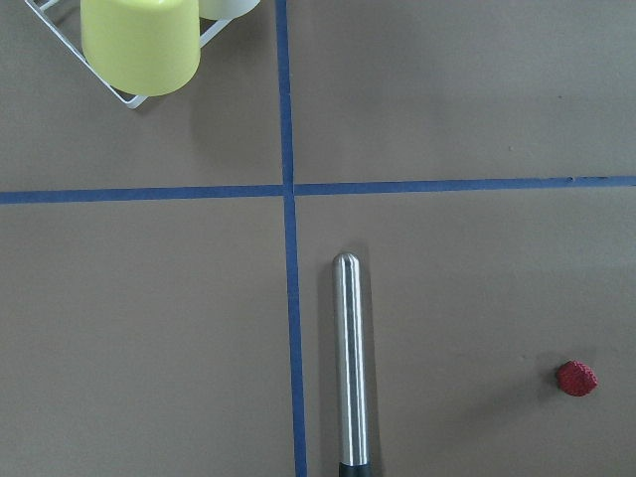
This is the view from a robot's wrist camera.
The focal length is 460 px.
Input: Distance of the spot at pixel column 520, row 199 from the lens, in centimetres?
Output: The depth is 42.5 centimetres.
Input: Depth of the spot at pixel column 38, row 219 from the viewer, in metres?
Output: It's about 0.376 metres away.
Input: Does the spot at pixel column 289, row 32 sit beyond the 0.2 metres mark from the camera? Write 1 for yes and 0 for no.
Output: 1
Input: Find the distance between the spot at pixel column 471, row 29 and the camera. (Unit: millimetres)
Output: Roughly 426 millimetres from the viewpoint.
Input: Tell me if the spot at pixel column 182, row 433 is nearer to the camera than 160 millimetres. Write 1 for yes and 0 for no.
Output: 0
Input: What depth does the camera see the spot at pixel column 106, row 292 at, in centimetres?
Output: Roughly 38.0 centimetres from the viewpoint.
